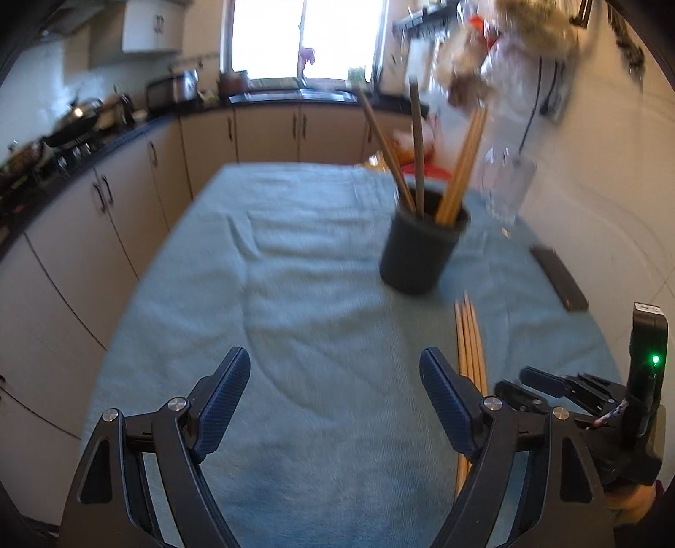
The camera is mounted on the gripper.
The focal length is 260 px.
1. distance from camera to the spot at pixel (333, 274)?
11.8 inches.
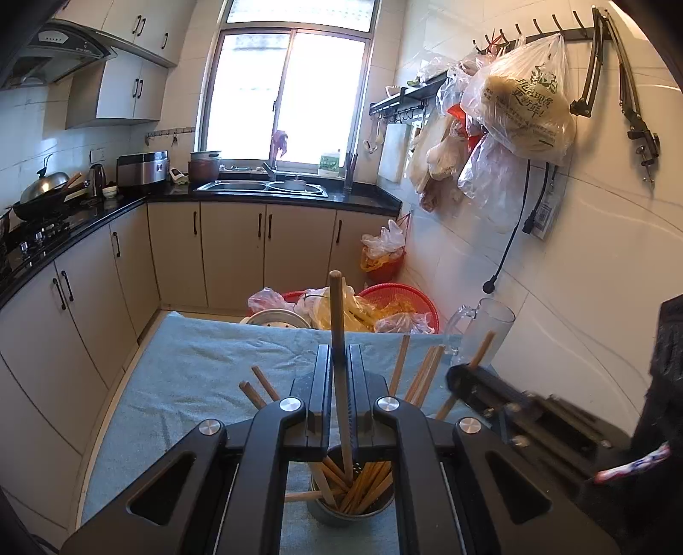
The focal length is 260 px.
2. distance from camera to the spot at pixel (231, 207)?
48.9 inches.
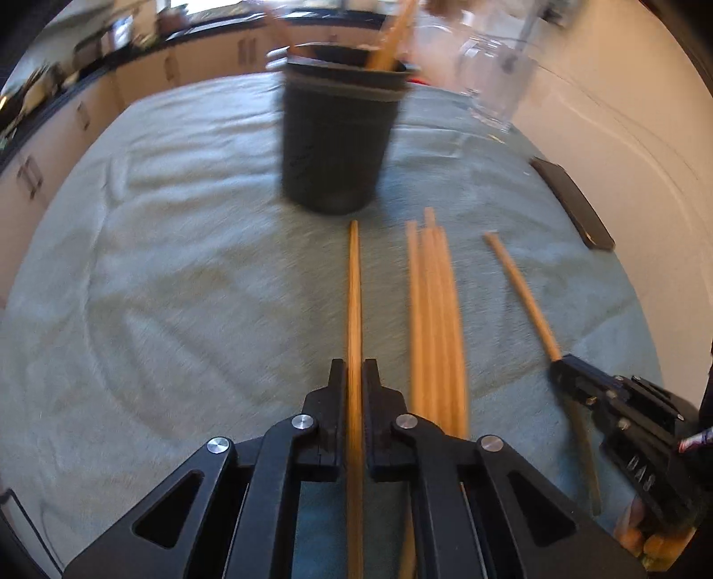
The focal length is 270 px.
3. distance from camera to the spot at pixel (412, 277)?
6.3 inches.
